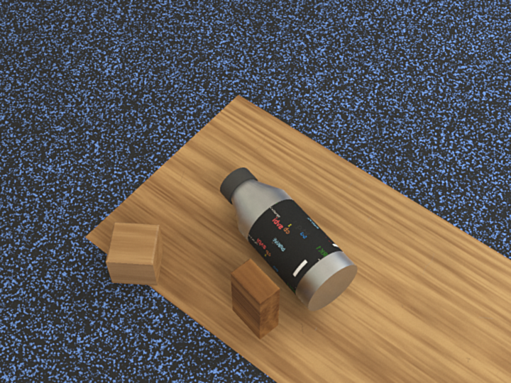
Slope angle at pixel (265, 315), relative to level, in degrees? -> 90
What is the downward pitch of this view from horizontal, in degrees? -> 55
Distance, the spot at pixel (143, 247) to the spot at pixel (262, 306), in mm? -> 110
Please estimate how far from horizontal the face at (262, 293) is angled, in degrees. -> 0
